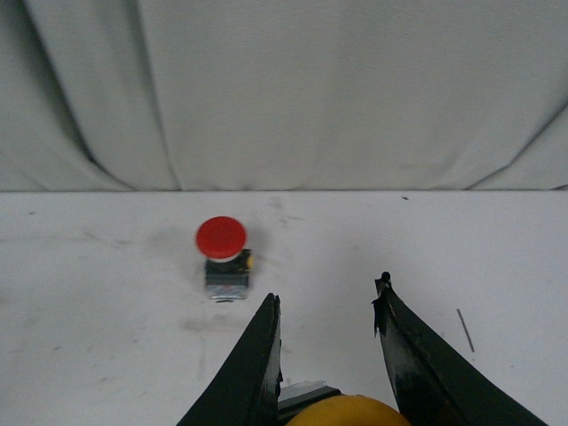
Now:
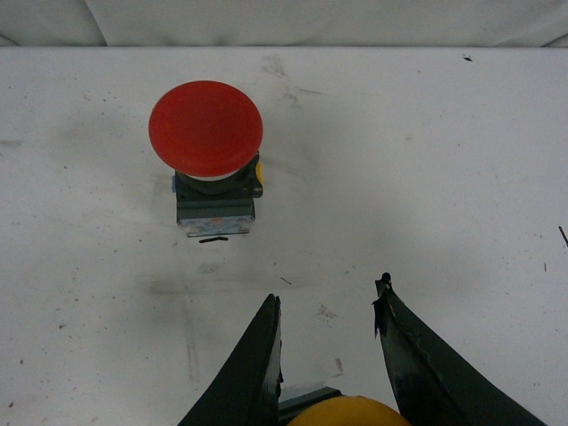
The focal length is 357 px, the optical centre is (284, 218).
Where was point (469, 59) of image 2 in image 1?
[406, 198]
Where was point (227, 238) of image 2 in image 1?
[232, 301]
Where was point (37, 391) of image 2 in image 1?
[116, 374]
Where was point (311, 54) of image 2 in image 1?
[299, 195]
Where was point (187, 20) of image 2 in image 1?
[226, 179]
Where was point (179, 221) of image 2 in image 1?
[206, 287]
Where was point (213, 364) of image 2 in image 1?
[213, 372]
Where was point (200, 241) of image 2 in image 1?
[216, 301]
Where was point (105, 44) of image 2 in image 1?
[181, 189]
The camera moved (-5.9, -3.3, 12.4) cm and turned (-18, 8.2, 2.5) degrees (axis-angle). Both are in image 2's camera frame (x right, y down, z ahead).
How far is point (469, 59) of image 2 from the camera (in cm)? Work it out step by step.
Same point in image 1: (406, 198)
Lens distortion: small
Corrected for the turn = (406, 198) rotated by (18, -8.2, -2.5) degrees = (354, 78)
Shift in x = 354 - 469 = -115 px
Pixels from centre = 354 - 284 = 70 px
Depth = (focal length * move right - pixels from centre * move ahead) / shift = (357 * (-5.9) - 70 * 12.4) / (-115) = (-2106.3 - 868) / (-115) = -2974.3 / (-115) = 25.9 cm
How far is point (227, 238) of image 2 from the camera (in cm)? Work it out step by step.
Same point in image 1: (232, 301)
Lens distortion: small
Corrected for the turn = (232, 301) rotated by (18, -8.2, -2.5) degrees = (181, 191)
Shift in y = 191 - 238 = -47 px
Pixels from centre = 191 - 218 = -27 px
Depth = (focal length * move down - pixels from centre * move ahead) / shift = (357 * (-3.3) - (-27) * 12.4) / (-47) = (-1178.1 - (-334.8)) / (-47) = -843.3 / (-47) = 17.9 cm
